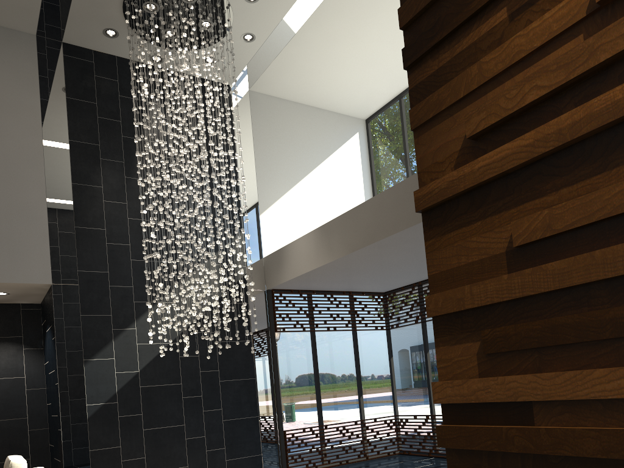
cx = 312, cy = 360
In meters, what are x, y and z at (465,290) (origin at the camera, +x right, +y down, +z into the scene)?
(0.31, -0.14, 1.05)

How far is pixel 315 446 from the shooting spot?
8.18 m

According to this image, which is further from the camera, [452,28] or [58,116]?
[58,116]

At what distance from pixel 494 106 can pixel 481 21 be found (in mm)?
187

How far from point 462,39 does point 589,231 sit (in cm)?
49

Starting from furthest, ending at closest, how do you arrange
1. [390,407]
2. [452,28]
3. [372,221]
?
[390,407] > [372,221] > [452,28]

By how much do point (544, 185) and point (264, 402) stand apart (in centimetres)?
702

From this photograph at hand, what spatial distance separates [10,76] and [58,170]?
1.18 meters

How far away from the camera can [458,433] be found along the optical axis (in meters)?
1.07

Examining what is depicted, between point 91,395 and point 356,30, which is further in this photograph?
point 356,30

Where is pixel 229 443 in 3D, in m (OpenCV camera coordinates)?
(-1.17, 1.17, 7.42)

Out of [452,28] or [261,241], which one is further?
[261,241]

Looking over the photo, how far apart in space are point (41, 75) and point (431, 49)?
23.4ft

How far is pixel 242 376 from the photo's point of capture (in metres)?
7.63

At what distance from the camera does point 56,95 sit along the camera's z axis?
6.61 m

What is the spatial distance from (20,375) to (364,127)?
6.93 m

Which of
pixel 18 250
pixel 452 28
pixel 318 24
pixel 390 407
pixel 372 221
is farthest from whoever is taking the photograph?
pixel 390 407

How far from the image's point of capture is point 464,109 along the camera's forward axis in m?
1.05

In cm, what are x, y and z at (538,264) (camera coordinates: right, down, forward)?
(40, -17, 93)

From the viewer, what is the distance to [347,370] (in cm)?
864

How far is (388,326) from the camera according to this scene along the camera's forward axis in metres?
9.03

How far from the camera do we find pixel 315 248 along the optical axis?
6779 mm

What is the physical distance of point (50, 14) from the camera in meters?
6.22
